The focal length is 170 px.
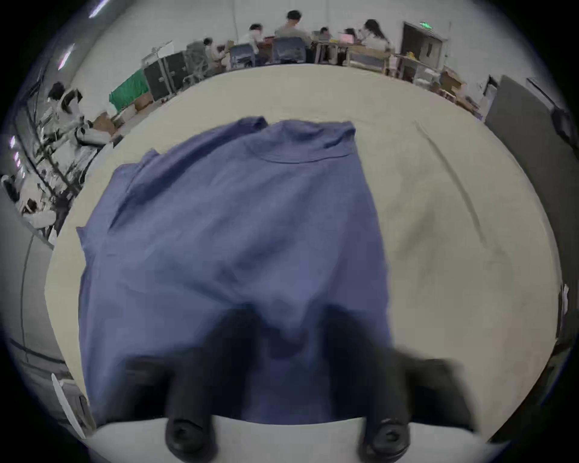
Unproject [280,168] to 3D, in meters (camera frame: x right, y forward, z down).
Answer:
(-0.011, 0.192, -0.074)

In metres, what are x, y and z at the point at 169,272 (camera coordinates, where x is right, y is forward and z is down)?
(-0.124, 0.146, 0.041)

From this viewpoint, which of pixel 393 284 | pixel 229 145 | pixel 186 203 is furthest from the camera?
pixel 229 145

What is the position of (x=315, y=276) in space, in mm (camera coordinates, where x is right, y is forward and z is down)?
(22, 141, 38)

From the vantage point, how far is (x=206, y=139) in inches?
7.83

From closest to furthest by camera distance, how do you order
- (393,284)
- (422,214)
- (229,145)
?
1. (393,284)
2. (422,214)
3. (229,145)

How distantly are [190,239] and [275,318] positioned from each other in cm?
11.1

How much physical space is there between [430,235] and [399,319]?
8.6 cm

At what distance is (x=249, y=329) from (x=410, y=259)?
0.146 metres

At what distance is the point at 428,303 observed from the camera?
10.0cm

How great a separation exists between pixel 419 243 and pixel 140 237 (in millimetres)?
305

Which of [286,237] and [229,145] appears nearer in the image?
[286,237]

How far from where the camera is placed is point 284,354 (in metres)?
0.120

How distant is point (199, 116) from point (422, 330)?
0.508 m

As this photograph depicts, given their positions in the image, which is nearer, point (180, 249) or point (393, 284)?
point (393, 284)

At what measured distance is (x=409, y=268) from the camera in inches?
4.56

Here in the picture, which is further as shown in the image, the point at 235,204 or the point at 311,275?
the point at 235,204

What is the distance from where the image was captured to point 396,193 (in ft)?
0.503

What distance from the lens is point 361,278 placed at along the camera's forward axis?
13.9cm

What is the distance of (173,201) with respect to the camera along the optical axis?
0.179 m

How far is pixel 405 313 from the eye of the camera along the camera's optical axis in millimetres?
100

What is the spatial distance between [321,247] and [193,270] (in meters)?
0.122

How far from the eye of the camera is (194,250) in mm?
149
